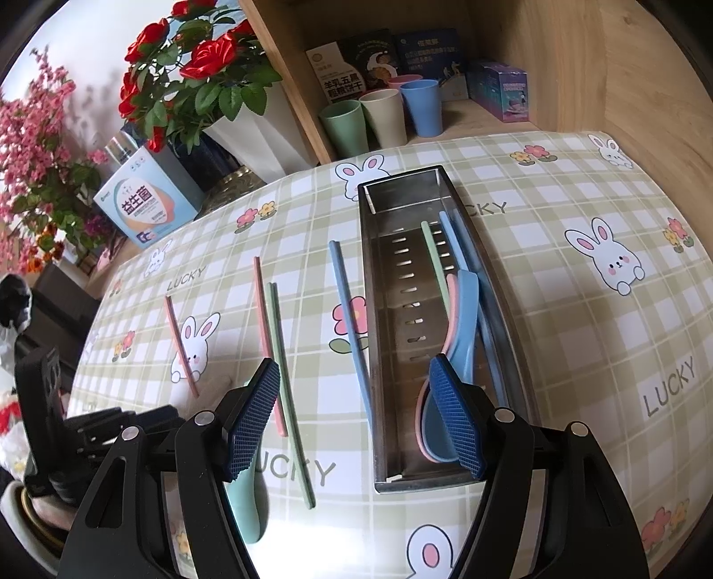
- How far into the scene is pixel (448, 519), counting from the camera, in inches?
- Approx. 5.0 in.
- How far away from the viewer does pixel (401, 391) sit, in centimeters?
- Approx. 19.0 cm.
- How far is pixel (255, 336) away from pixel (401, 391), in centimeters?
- Approx. 15.4 cm.
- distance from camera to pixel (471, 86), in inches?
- Approx. 18.3 in.
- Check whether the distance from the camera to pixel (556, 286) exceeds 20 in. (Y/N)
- N.
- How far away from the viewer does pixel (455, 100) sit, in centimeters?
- Approx. 51.4 cm.
